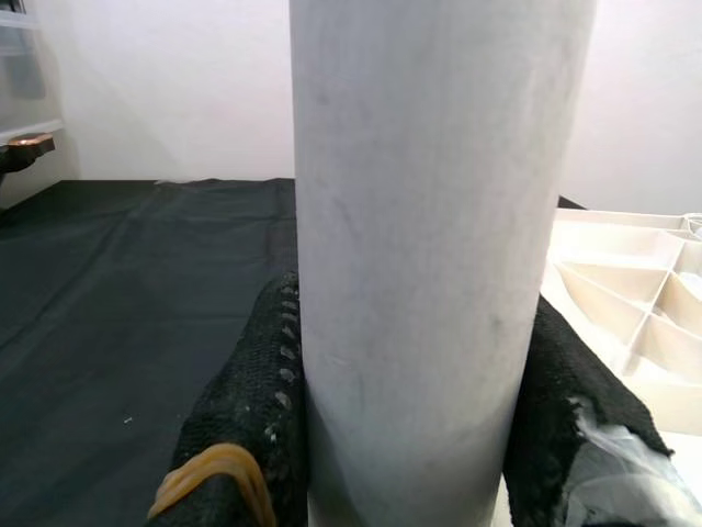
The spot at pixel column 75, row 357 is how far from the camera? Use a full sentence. The scene depth at the spot at pixel column 75, row 357 is 30.8 centimetres.
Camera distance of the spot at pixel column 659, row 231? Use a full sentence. The spot at pixel column 659, row 231 has a depth from the camera of 45.9 centimetres.
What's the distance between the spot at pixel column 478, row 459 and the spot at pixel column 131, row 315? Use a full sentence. The Euclidean distance from the spot at pixel column 478, row 459 to the spot at pixel column 131, row 315 measures 34.7 centimetres.
